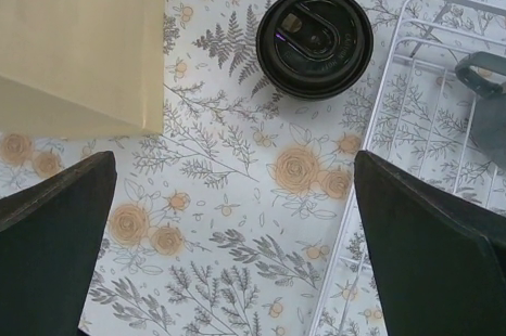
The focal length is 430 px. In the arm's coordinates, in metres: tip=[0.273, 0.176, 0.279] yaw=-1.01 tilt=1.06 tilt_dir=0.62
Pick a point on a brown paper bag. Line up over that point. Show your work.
Brown paper bag: pixel (27, 1)
Going straight down, the gripper lands at: (268, 178)
Gap right in the picture ≈ -0.100 m
Gap up in the picture ≈ 0.076 m
Picture right, in the arm's axes = (cos(yaw), sin(yaw)) = (cos(-1.01), sin(-1.01)) = (0.532, -0.847)
Picture up, in the arm's axes = (-sin(yaw), cos(yaw)) = (0.847, 0.532)
Move = gap right · picture right + gap up · picture up = -0.100 · (0.532, -0.847) + 0.076 · (0.847, 0.532) = (0.011, 0.125) m
Target = tip + move = (0.273, 0.176) + (0.011, 0.125) = (0.284, 0.301) m
Distance to move = √(0.011² + 0.125²) = 0.125 m
Lined up to begin with (within 0.02 m)? 0.125 ≥ 0.02, so no
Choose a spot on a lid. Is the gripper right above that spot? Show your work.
Lid: pixel (315, 37)
Going straight down, the gripper lands at: (268, 178)
Gap right in the picture ≈ 0.041 m
Gap up in the picture ≈ 0.102 m
Picture right, in the arm's axes = (cos(yaw), sin(yaw)) = (cos(-1.01), sin(-1.01)) = (0.532, -0.847)
Picture up, in the arm's axes = (-sin(yaw), cos(yaw)) = (0.847, 0.532)
Move = gap right · picture right + gap up · picture up = 0.041 · (0.532, -0.847) + 0.102 · (0.847, 0.532) = (0.108, 0.020) m
Target = tip + move = (0.273, 0.176) + (0.108, 0.020) = (0.381, 0.196) m
Distance to move = √(0.108² + 0.020²) = 0.110 m
Lined up (within 0.02 m)? 0.110 ≥ 0.02, so no
